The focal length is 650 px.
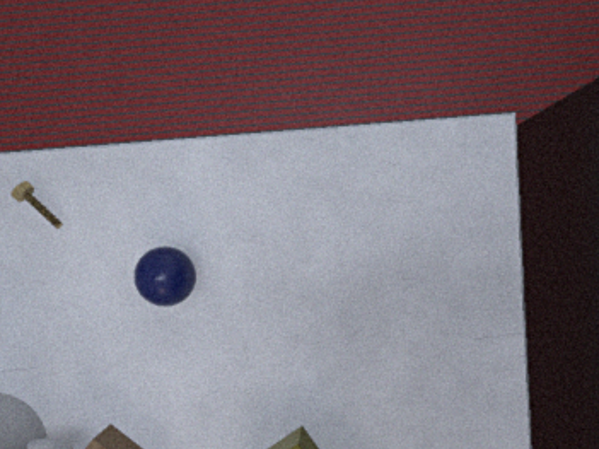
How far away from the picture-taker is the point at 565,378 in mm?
470

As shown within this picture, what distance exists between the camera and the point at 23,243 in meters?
0.461

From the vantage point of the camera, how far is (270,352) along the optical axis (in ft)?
1.472

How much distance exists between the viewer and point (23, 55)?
137.4cm

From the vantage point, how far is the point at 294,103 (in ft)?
4.377

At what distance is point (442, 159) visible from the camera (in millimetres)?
440

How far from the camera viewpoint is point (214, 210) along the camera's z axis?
451 mm

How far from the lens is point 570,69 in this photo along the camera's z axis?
1.294 m

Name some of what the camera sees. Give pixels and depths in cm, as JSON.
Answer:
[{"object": "ball", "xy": [164, 277], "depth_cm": 41.4}, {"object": "bolt", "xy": [26, 193], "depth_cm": 45.1}]
